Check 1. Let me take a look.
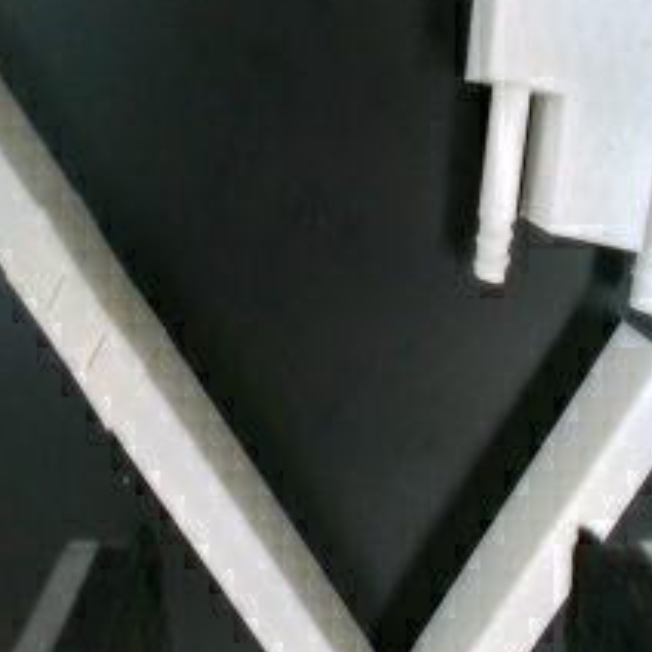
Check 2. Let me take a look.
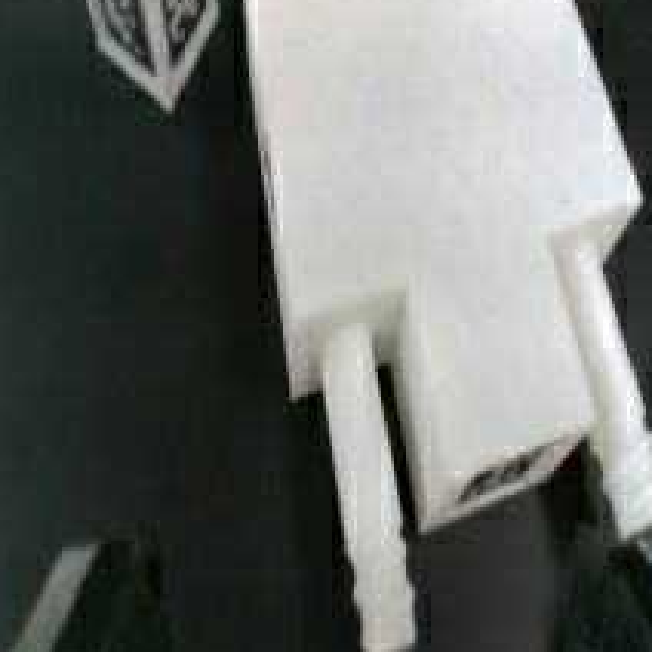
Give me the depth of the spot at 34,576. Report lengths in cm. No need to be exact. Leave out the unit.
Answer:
13
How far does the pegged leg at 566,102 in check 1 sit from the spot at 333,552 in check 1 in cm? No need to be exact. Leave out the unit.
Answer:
15
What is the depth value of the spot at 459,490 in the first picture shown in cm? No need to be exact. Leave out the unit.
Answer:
24
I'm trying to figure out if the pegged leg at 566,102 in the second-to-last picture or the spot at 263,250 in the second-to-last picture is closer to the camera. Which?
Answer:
pegged leg at 566,102 in the second-to-last picture
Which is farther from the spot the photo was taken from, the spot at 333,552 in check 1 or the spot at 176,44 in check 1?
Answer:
spot at 333,552 in check 1
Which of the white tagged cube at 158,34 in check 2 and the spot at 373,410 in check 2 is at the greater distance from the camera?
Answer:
white tagged cube at 158,34 in check 2
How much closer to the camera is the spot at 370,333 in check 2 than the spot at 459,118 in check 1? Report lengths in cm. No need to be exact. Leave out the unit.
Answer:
8
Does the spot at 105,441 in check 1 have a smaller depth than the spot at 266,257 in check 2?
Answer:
no
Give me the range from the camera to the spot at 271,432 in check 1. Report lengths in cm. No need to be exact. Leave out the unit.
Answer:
23
